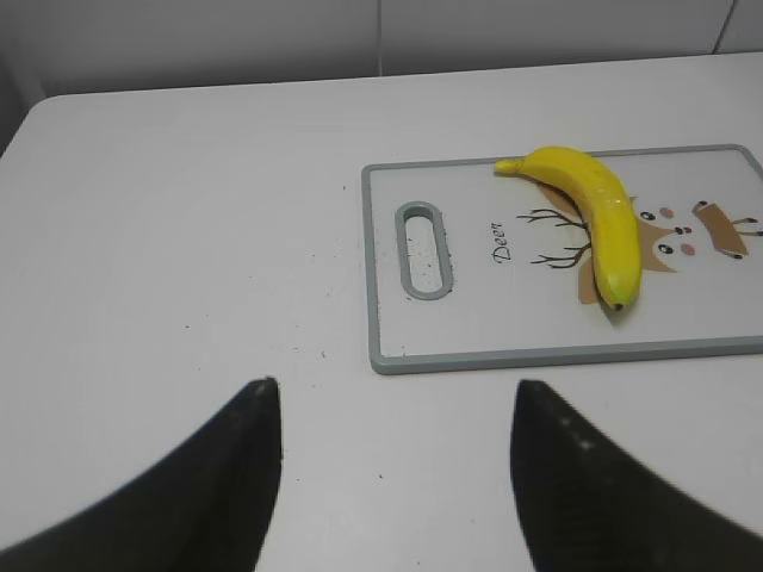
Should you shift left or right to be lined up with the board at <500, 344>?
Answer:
right
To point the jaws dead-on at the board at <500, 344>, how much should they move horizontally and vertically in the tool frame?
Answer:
3.1 in right and 5.1 in down
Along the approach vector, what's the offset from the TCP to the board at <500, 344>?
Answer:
around 11.0 in
